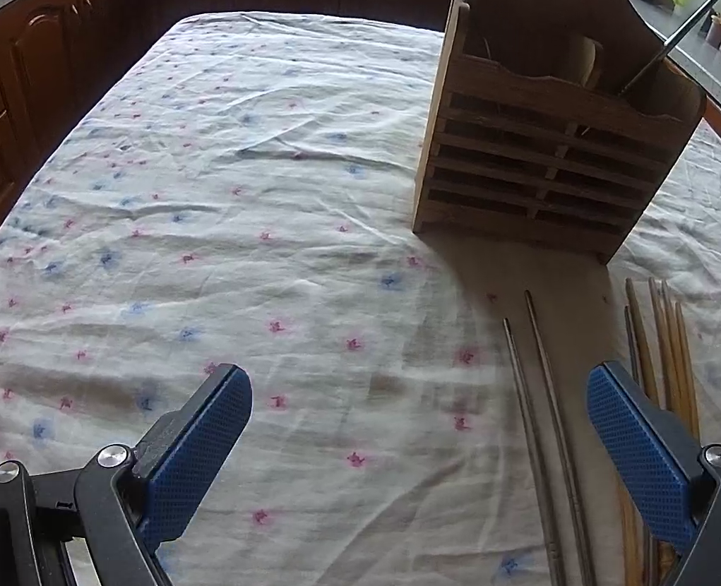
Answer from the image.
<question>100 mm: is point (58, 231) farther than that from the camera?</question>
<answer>Yep.</answer>
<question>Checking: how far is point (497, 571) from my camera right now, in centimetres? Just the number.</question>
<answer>15.0</answer>
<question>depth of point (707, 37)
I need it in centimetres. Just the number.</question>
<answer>76.8</answer>
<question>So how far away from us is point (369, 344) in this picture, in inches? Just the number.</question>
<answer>8.5</answer>
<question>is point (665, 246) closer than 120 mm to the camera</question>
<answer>Nope.</answer>
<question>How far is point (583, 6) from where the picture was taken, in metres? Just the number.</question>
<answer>0.186</answer>
